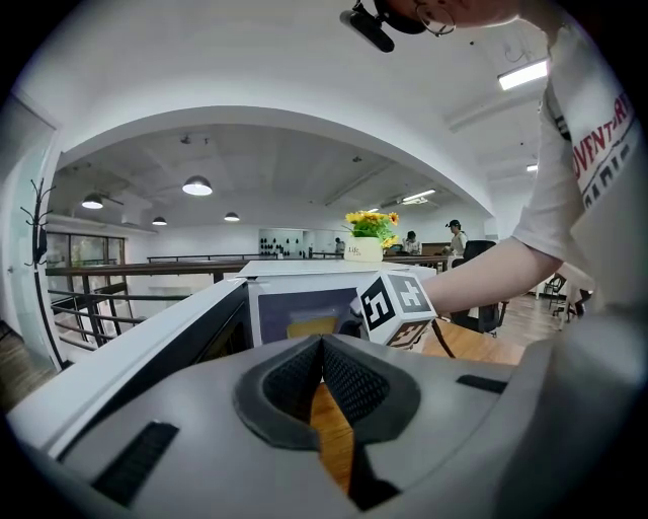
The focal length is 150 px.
Query: Would you say the spot at pixel [450, 189] or the spot at pixel [341, 347] is farther from the camera?
Result: The spot at pixel [450, 189].
Query: For this image, determine the depth of the spot at pixel [417, 129].
Result: About 139.0 cm.
Query: Now determine: the spot at pixel [381, 132] or the spot at pixel [381, 392], which is farther from the camera?
Result: The spot at pixel [381, 132].
Query: What distance is the spot at pixel [207, 269] from the camera at?
Result: About 78.5 cm.
Query: How far apart, point to point, are the spot at pixel [417, 129] and the spot at pixel [341, 347]?
Result: About 245.1 cm.
